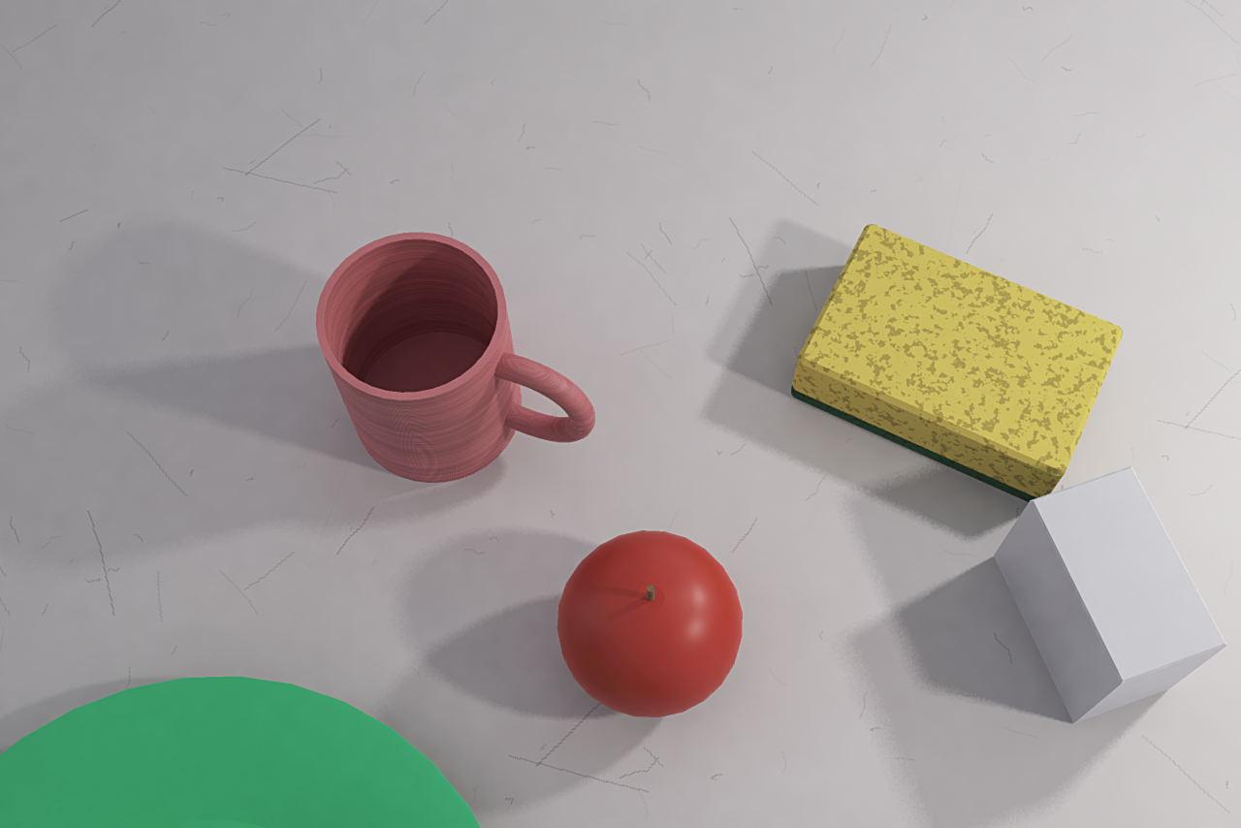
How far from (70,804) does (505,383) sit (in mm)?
218

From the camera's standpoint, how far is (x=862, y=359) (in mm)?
578

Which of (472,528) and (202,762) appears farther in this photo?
(472,528)

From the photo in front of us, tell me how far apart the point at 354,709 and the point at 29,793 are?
0.390 feet

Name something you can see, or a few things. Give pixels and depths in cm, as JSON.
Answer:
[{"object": "mug", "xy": [428, 340], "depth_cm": 61.7}, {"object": "box", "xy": [1105, 594], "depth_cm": 50.9}]

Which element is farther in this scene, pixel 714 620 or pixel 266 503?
pixel 266 503

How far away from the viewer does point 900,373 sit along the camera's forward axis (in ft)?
1.89

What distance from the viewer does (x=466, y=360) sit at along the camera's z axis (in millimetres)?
613

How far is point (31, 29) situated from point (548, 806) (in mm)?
433

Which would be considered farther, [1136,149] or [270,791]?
[1136,149]

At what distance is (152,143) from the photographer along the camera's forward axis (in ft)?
2.18

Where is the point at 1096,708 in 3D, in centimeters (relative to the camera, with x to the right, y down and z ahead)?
(17.1, 10.6, 53.2)

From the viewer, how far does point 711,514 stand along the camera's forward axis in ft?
1.93

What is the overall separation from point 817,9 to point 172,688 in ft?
1.35

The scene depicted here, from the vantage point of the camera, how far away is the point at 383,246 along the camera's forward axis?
0.55m

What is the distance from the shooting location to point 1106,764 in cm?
54.5

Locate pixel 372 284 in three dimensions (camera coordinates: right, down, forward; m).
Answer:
(-0.095, -0.050, 0.568)

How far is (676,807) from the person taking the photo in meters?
0.54
